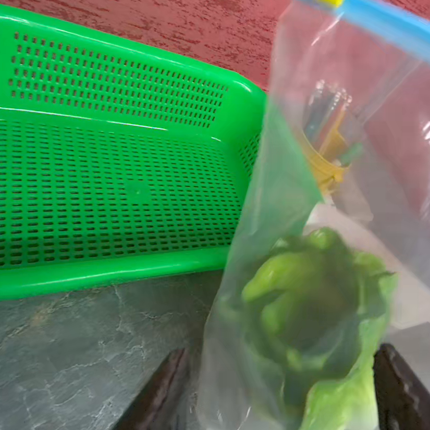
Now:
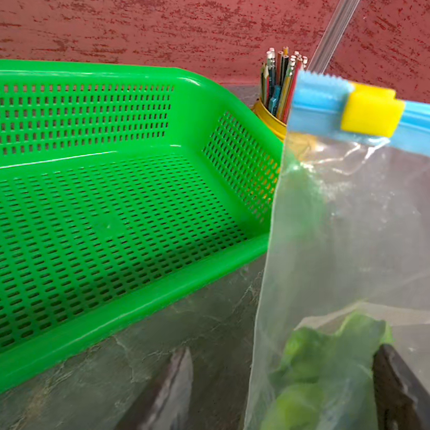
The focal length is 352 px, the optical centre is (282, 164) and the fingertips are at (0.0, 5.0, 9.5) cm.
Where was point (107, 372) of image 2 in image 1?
[99, 314]
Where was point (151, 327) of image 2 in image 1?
[147, 290]
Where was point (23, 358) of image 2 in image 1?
[39, 277]
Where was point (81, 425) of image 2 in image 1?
[67, 348]
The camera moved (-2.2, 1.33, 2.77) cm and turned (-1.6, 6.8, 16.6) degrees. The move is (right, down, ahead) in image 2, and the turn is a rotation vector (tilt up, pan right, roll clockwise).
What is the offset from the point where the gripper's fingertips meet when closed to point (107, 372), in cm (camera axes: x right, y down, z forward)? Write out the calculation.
In image 1: (99, 314)
Lens distortion: small
Without the rotation = (99, 314) rotated by (1.6, -6.8, -16.6) degrees = (99, 366)
Parallax in x = 99 − 107 = -8 px, too small to triangulate
Depth ≈ 26.7 cm
Right of the camera ≈ -13.3 cm
Down from the camera ≈ 14.9 cm
From the fingertips = (right, down, depth) − fingertips = (-13.3, 14.9, 26.7) − (0.0, 5.0, 9.5) = (-13.3, 9.9, 17.2) cm
Between the fingers? no
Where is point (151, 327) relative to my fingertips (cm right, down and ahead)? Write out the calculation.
In image 1: (147, 290)
Lens distortion: small, but non-square pixels can throw off triangulation
Depth ≈ 30.7 cm
Right of the camera ≈ -11.4 cm
Down from the camera ≈ 13.3 cm
From the fingertips = (right, down, depth) − fingertips = (-11.4, 13.3, 30.7) − (0.0, 5.0, 9.5) = (-11.4, 8.3, 21.2) cm
Between the fingers? no
